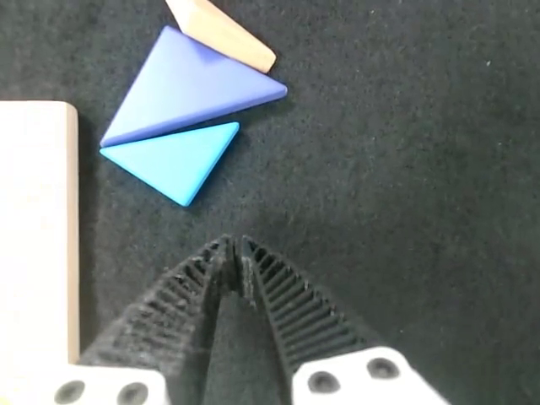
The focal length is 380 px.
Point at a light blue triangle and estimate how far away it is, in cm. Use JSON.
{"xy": [178, 159], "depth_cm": 13.5}
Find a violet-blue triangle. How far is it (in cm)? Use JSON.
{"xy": [190, 89], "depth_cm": 13.6}
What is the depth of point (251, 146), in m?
0.144
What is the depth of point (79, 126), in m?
0.142
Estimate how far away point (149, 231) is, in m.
0.140
